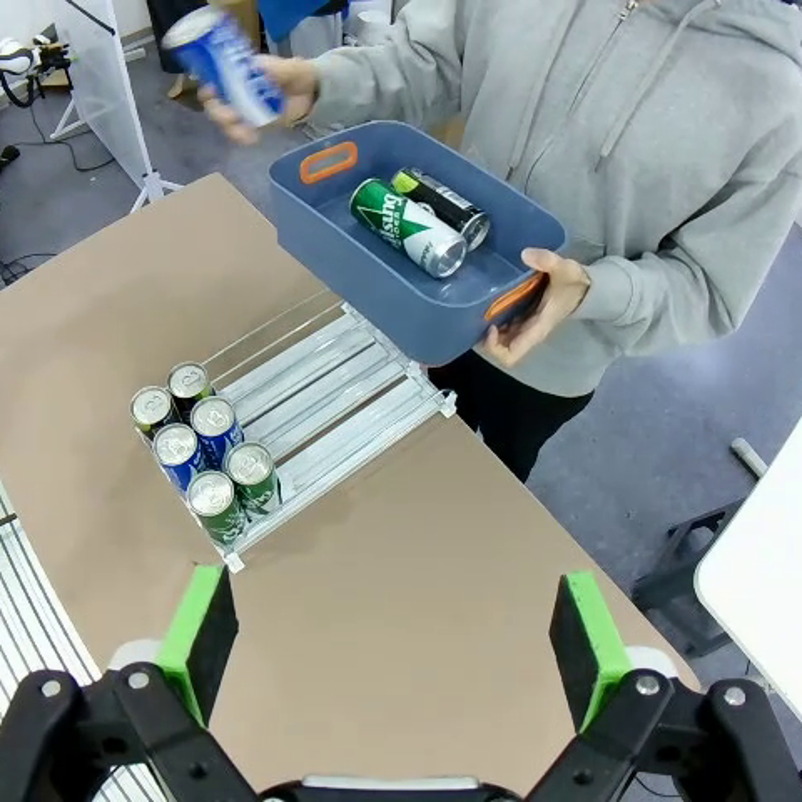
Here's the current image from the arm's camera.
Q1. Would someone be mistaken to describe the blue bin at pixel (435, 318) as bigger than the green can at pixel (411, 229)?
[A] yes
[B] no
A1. [B] no

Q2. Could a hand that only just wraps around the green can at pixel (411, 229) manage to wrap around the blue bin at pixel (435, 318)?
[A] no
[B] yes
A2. [A] no

